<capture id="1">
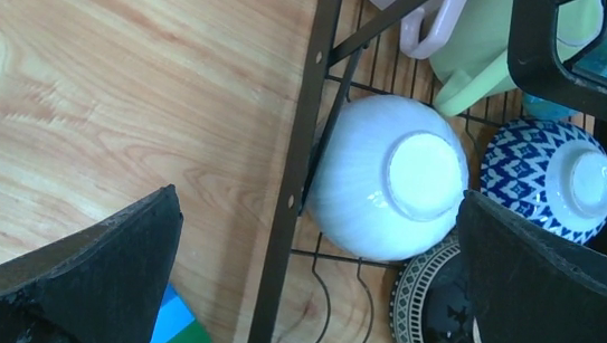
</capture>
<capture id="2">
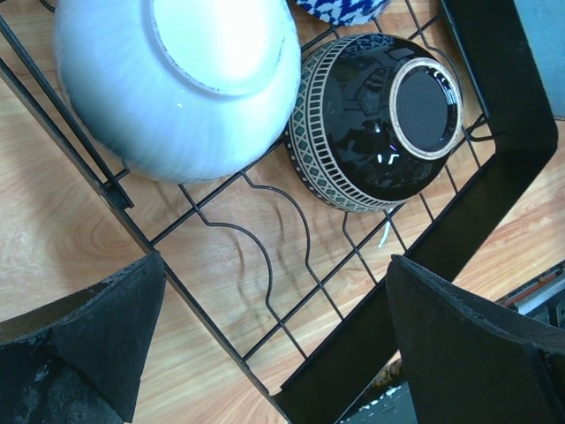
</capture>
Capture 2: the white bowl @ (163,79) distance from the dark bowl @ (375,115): 0.105 metres
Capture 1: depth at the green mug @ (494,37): 0.310 metres
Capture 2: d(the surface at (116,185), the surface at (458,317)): 0.135 metres
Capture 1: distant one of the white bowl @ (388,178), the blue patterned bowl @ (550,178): The blue patterned bowl
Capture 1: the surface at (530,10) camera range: 0.135 metres
